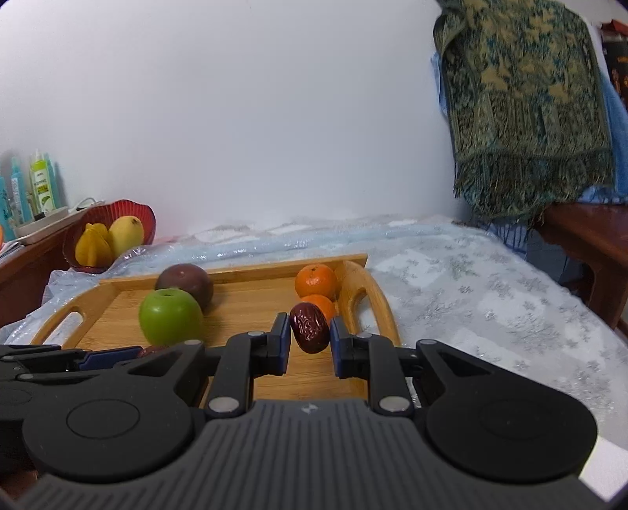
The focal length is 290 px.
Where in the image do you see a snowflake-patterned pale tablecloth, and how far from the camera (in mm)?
(490, 298), 272 mm

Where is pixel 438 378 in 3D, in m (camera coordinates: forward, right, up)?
(0.068, 0.034, -0.034)

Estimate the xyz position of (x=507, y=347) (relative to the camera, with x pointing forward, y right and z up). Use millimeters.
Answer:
(204, 172, -86)

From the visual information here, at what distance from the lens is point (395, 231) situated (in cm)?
48.8

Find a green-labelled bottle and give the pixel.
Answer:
(42, 184)

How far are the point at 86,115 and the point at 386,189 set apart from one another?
862 mm

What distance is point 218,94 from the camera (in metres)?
0.59

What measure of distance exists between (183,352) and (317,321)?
0.07 metres

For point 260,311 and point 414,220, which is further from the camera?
point 414,220

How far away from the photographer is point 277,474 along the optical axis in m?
0.04

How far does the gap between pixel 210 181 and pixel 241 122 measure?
0.533 feet

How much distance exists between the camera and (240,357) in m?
0.08

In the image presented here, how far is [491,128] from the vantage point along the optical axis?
0.48 meters

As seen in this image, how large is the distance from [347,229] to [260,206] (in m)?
0.26

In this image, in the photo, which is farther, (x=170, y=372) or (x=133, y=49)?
(x=133, y=49)

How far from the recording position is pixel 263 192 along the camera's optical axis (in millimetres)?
683

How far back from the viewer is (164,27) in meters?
0.51

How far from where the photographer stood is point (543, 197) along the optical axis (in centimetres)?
50.9
